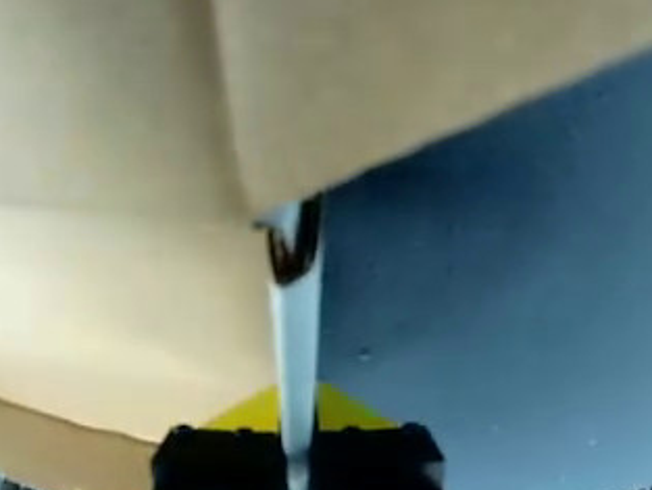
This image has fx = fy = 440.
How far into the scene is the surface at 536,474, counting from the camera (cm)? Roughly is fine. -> approximately 19 cm
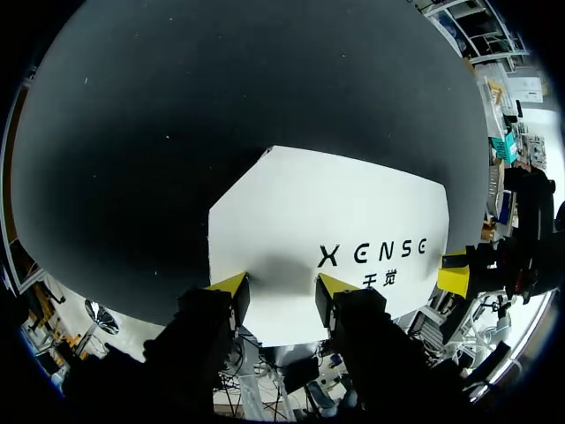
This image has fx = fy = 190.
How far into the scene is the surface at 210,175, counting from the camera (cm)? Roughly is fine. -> approximately 13 cm
